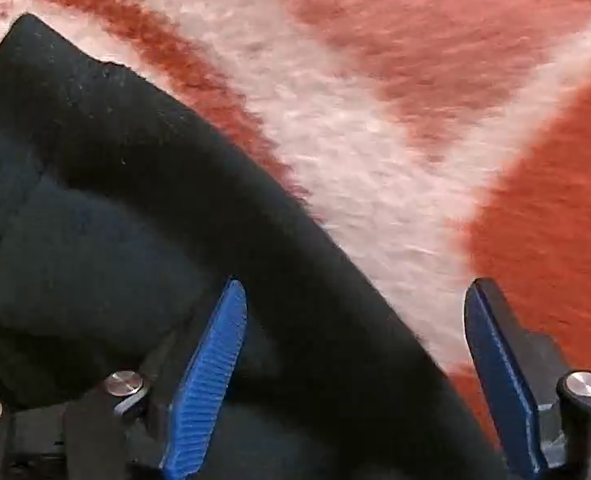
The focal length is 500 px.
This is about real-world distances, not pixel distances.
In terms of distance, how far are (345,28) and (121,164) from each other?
0.368 feet

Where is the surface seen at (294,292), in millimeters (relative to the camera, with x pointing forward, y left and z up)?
(151, 0, -16)

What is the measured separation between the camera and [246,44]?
0.206 m

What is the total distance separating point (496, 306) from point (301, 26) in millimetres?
155

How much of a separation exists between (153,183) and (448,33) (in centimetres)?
14.2

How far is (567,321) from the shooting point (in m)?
0.210

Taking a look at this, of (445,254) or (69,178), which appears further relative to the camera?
(445,254)

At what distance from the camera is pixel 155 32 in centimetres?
20.7

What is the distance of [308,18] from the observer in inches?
8.04

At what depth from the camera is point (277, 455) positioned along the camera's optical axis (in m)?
0.163

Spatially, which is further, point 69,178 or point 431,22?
point 431,22

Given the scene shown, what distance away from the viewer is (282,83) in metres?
0.208

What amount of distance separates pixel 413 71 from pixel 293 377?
0.137 m

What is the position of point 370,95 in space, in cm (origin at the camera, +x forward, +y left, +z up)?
(20.6, -3.2, 6.2)

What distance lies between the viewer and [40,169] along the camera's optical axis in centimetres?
17.3

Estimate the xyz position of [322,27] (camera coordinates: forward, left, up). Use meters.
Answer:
(0.204, -0.011, 0.092)

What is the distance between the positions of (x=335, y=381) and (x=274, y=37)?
0.474ft

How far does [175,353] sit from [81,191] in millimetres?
106

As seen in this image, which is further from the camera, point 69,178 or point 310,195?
point 310,195

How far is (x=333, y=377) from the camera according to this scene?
6.03 inches

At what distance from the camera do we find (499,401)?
3.53 inches
